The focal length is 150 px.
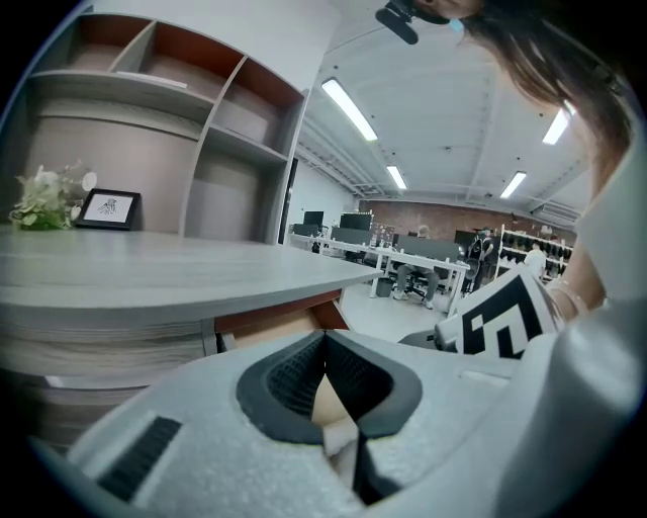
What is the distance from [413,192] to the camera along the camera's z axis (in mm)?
4298

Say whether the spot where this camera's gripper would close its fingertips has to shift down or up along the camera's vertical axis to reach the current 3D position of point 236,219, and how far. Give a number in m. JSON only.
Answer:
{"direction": "up", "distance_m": 0.181}

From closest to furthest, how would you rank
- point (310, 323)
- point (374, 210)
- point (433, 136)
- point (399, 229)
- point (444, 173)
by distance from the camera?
point (310, 323)
point (433, 136)
point (444, 173)
point (399, 229)
point (374, 210)

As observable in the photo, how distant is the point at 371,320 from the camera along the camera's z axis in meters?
1.68

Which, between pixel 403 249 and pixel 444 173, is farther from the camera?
pixel 444 173

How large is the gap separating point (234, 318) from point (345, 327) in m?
0.19

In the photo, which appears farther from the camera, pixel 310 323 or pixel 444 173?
pixel 444 173

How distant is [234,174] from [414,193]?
5.32 m

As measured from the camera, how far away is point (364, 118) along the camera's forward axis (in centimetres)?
159.9

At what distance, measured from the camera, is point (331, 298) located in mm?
258

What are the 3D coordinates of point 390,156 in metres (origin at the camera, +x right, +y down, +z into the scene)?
(1.520, -2.280, 2.957)

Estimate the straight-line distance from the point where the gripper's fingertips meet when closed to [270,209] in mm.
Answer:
467

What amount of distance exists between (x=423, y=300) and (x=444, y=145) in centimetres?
295.6

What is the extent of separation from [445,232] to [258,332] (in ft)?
17.29

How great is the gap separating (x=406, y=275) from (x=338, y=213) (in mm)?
3319

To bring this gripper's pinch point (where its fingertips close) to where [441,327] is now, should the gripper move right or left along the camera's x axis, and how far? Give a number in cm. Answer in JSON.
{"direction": "right", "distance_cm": 9.1}

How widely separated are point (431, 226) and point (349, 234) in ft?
10.60

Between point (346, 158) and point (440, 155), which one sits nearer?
point (440, 155)

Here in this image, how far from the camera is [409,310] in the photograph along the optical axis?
2.08 meters

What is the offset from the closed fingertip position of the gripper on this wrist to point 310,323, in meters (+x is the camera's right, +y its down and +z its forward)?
(-0.034, 0.077, 0.171)

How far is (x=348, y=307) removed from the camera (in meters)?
1.97

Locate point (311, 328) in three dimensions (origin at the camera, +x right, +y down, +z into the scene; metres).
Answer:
(-0.023, 0.138, 0.274)

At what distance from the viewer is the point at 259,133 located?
17.67 inches

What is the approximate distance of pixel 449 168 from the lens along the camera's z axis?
8.611 feet

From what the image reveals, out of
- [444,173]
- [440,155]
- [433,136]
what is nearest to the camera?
[433,136]

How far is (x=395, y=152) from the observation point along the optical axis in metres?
2.76

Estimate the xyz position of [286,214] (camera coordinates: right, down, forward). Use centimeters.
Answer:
(-95.1, -104.1, 372.8)
